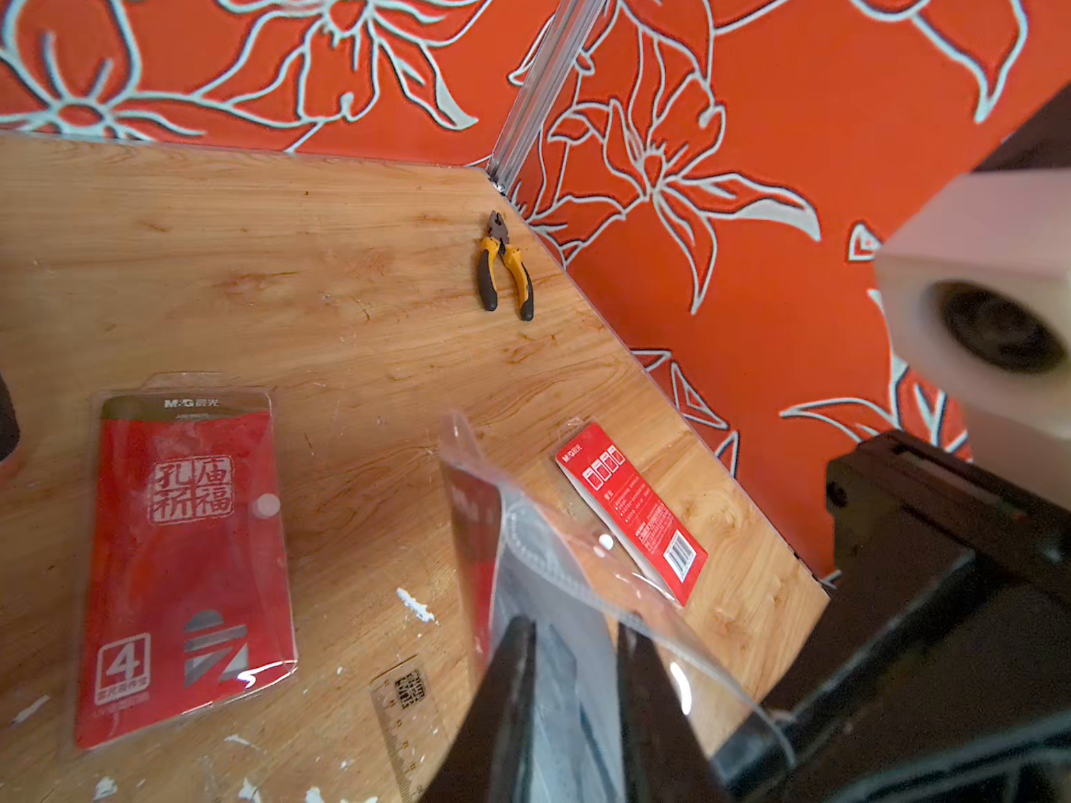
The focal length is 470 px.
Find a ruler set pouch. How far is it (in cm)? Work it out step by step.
Pixel: (189, 616)
Endpoints: (185, 713), (190, 388)
Apparent size = sqrt((190 - 185)^2 + (713 - 388)^2) = 325 px
True size ≈ 16.4 cm
Distance from the camera = focal length * true size / apparent size = 470 * 16.4 / 325 = 23.7 cm
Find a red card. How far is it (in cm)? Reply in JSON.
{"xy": [602, 473], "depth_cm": 43.2}
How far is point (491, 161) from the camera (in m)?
0.707
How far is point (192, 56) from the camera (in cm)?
38.0
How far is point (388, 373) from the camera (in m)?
0.382
